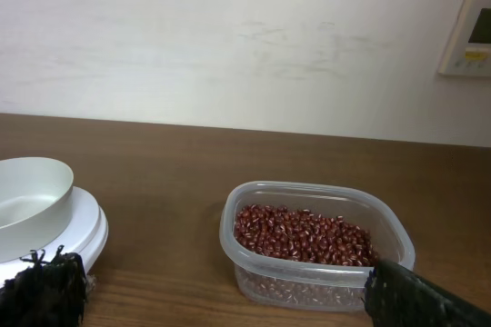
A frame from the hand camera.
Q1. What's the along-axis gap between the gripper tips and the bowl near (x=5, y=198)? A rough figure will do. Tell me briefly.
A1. About 20 cm.

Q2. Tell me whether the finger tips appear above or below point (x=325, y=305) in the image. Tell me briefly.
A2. The finger tips appear above point (x=325, y=305) in the image.

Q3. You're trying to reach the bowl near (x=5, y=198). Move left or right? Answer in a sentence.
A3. For the bowl near (x=5, y=198), it's left.

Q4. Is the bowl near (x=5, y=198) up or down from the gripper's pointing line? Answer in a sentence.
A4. It's down in the gripper's frame.

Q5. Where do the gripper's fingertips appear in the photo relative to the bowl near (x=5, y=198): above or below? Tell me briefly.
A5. The gripper's fingertips appear below the bowl near (x=5, y=198) in the photo.

